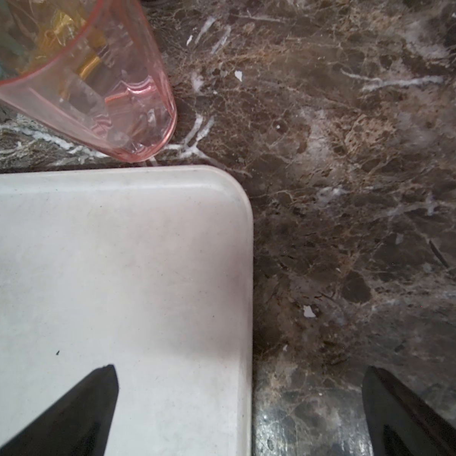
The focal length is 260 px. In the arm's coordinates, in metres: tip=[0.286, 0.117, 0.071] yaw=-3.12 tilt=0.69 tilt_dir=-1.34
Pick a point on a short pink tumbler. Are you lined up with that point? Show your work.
Short pink tumbler: pixel (67, 59)
Spot straight below the gripper: (253, 352)
Offset right in the image ~ -0.058 m
Offset up in the image ~ 0.107 m
Image right, in the arm's axes = (cos(yaw), sin(yaw)) = (cos(-3.12), sin(-3.12)) = (-1.000, -0.022)
Image up, in the arm's axes = (-sin(yaw), cos(yaw)) = (0.022, -1.000)
Move = offset right * image right + offset up * image up = -0.058 * (-1.000, -0.022) + 0.107 * (0.022, -1.000) = (0.060, -0.106) m
Goal = tip + move = (0.286, 0.117) + (0.060, -0.106) = (0.346, 0.011) m
Distance to move = sqrt(0.060**2 + (-0.106)**2) = 0.122 m
Lined up (within 0.02 m)? 0.122 >= 0.02, so no
